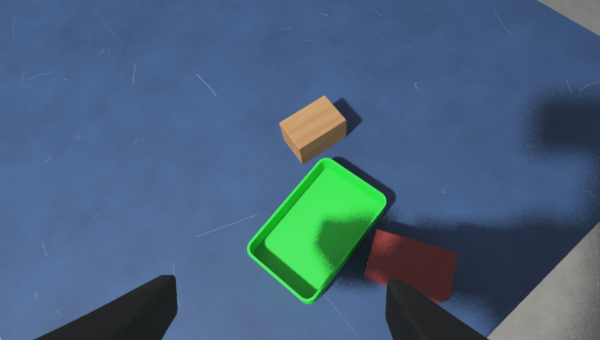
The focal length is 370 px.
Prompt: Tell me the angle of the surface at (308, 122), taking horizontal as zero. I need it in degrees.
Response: 0

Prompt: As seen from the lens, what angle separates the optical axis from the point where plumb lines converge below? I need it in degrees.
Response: 25

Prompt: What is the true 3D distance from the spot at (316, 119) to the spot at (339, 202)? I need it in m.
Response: 0.063

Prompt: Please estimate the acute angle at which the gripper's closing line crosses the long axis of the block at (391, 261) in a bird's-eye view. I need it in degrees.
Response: 18

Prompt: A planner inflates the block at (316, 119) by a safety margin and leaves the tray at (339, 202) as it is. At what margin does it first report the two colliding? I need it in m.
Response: 0.011

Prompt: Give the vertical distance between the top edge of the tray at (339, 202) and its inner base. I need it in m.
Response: 0.015

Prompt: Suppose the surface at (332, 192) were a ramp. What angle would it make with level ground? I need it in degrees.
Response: 0

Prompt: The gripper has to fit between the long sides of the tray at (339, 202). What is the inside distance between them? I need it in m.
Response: 0.053

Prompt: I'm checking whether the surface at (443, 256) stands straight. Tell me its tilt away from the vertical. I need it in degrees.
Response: 90

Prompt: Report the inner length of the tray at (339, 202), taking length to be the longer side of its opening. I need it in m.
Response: 0.085

